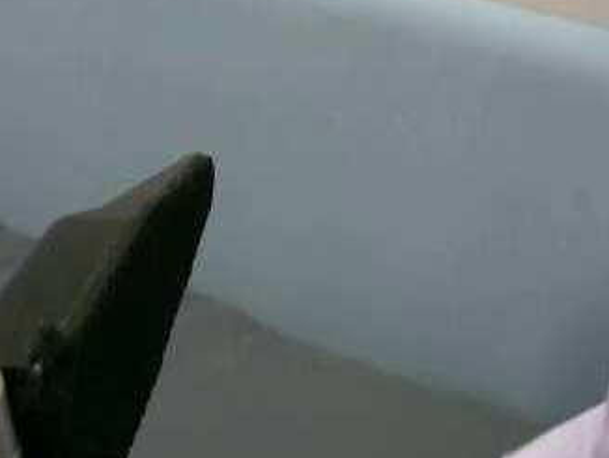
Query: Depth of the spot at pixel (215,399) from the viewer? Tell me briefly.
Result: Approximately 66.5 cm.
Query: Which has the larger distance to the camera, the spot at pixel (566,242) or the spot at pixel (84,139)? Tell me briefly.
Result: Looks like the spot at pixel (84,139).
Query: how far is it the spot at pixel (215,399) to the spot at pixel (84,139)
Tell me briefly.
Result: It comes to 40.0 cm.
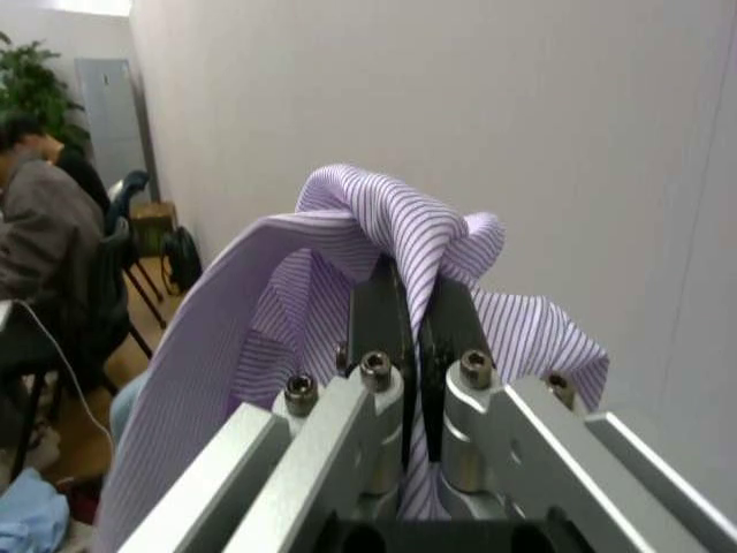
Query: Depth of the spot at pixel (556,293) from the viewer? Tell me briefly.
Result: Approximately 58.2 cm.
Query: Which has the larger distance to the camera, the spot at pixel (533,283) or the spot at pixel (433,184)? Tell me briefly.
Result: Looks like the spot at pixel (433,184).
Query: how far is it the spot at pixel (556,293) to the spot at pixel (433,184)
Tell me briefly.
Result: It comes to 29.3 cm.
